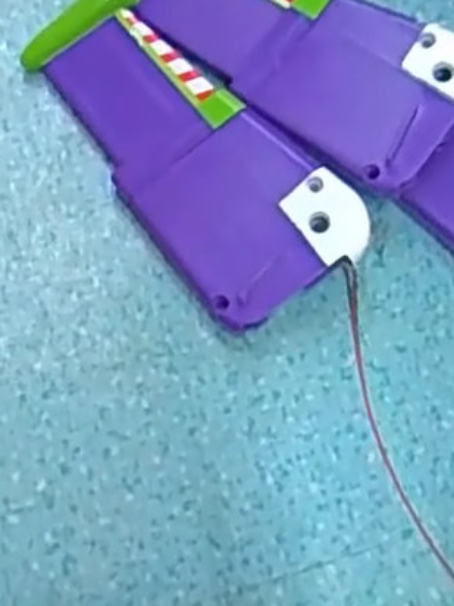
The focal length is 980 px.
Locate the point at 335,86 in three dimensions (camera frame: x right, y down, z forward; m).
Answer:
(0.033, -0.066, 0.295)

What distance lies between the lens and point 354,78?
0.966 feet

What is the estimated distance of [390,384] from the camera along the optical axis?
0.291 meters

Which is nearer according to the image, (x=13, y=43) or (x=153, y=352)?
(x=153, y=352)

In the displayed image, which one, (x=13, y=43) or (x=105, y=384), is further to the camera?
(x=13, y=43)

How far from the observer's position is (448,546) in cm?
27.8

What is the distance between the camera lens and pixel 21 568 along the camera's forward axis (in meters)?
0.265

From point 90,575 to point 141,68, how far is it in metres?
0.152

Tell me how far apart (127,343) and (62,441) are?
1.33 inches

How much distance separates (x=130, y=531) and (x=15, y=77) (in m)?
0.148

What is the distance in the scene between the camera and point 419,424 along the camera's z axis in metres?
0.289

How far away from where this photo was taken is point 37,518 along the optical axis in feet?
0.882

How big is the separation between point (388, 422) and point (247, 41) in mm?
124

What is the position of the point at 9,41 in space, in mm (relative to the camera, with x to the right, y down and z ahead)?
(-72, -87, 316)

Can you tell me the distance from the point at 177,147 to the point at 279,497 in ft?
0.346

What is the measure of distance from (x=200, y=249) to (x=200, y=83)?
5.3 centimetres

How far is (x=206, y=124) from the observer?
29.2cm

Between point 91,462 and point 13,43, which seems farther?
point 13,43

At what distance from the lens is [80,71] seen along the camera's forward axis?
0.306 metres

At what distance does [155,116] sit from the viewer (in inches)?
11.72

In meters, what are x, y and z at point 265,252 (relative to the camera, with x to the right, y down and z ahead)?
(0.011, -0.015, 0.282)
